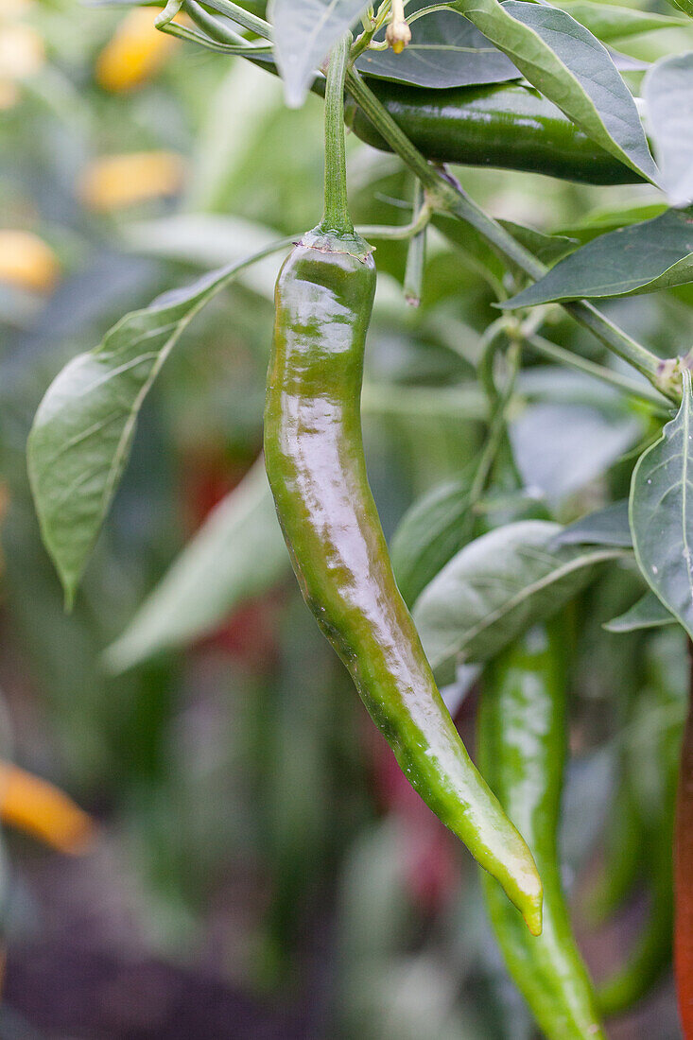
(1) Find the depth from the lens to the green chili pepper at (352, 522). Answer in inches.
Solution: 10.6 in
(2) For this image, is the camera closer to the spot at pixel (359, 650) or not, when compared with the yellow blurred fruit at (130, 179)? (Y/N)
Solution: Y
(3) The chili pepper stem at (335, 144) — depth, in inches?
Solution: 10.1 in
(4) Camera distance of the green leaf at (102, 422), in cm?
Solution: 31.9 cm
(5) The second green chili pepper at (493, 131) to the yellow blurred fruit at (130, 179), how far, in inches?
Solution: 16.2 in
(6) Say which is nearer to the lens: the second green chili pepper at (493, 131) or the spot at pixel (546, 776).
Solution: the second green chili pepper at (493, 131)
